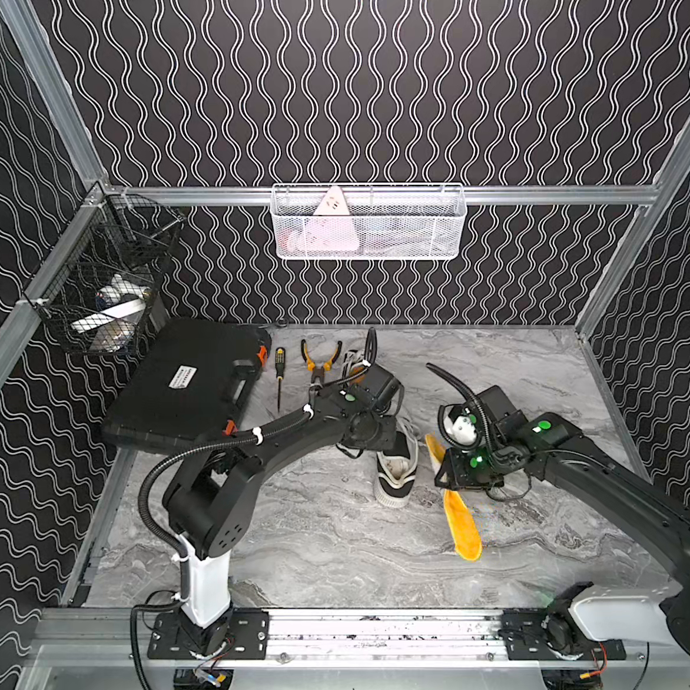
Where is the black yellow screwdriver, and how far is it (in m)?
(280, 352), 1.135 m
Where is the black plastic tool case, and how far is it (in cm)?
(186, 391), 102.0 cm
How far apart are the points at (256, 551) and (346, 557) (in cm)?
17.5
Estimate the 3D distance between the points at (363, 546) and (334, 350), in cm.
51.1
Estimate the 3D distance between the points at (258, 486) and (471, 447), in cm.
36.6
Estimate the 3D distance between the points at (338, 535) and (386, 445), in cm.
21.6
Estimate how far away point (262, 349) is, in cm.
109.6
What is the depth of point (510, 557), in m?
0.848
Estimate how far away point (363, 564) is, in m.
0.840
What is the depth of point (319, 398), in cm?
65.1
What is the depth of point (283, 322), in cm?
125.0
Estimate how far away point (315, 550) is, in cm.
85.3
